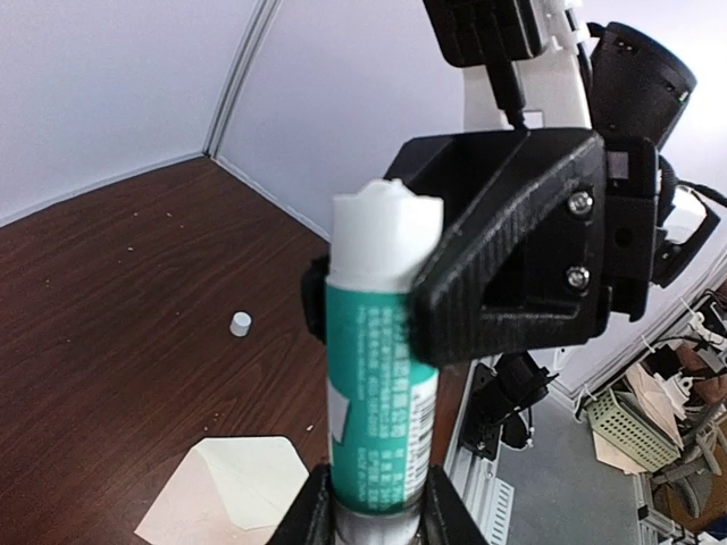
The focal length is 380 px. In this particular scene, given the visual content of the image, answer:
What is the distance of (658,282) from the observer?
38.4cm

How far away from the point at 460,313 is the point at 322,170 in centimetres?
72.3

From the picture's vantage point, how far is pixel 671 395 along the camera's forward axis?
1.009m

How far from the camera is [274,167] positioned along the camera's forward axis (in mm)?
774

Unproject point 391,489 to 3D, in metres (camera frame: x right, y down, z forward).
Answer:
(0.004, 0.044, 0.073)

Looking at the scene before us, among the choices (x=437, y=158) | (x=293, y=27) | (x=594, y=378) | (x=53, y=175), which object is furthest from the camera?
(x=594, y=378)

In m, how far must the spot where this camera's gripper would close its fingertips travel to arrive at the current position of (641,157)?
0.128

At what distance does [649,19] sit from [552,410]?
0.749 metres

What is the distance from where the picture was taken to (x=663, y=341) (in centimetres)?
61.1

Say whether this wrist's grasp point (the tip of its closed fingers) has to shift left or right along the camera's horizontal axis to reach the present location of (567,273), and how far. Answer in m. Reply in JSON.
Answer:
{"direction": "right", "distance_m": 0.054}

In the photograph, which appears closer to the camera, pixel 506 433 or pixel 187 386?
pixel 187 386

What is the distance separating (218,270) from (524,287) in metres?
0.516

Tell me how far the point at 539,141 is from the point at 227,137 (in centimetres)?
84.1

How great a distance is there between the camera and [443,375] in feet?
2.035

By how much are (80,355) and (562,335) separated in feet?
1.482

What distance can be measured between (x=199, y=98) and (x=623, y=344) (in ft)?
3.312

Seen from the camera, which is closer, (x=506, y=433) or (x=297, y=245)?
(x=506, y=433)

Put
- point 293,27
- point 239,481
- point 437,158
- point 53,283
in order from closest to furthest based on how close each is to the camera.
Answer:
point 437,158
point 239,481
point 53,283
point 293,27

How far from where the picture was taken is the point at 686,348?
1033 mm

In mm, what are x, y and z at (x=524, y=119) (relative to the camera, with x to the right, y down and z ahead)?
(56, -61, 125)

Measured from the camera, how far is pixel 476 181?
0.100m

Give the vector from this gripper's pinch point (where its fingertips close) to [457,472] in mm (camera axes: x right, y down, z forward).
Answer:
(114, 208, 384)

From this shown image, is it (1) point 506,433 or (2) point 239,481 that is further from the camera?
(1) point 506,433

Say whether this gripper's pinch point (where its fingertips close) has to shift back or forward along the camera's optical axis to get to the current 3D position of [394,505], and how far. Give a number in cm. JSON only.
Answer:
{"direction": "back", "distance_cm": 1.9}

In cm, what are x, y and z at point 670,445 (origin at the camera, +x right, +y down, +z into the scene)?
(66.5, 36.2, 62.7)

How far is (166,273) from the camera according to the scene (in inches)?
19.09

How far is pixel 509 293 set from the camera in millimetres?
111
